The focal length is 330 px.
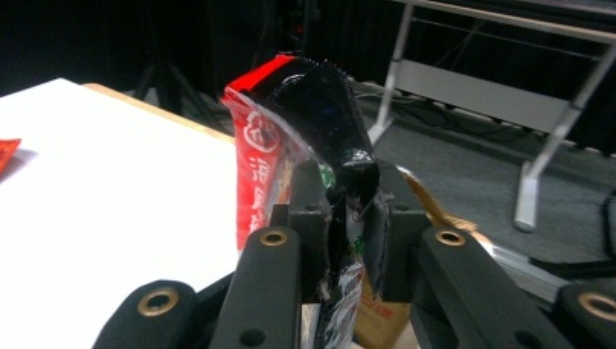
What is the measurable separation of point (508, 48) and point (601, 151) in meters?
0.84

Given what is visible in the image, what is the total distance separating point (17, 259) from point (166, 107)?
1460mm

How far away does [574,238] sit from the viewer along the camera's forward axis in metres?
1.32

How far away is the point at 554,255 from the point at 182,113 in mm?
1776

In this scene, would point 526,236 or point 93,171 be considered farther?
point 526,236

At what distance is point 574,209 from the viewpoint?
1461mm

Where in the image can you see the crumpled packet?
[291, 133]

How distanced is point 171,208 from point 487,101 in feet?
4.95

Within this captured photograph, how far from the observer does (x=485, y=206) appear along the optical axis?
1410mm

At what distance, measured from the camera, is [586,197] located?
5.027ft

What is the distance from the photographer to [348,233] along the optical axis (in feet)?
0.30

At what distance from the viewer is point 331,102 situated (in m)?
0.11

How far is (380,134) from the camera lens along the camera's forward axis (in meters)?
1.73

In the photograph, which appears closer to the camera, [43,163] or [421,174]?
[43,163]

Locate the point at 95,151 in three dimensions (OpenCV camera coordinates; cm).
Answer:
(-30.8, -3.3, 47.8)

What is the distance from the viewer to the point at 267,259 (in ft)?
0.21

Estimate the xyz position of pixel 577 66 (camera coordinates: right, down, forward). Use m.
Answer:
(1.217, -0.490, 1.480)

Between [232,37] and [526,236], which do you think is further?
[232,37]
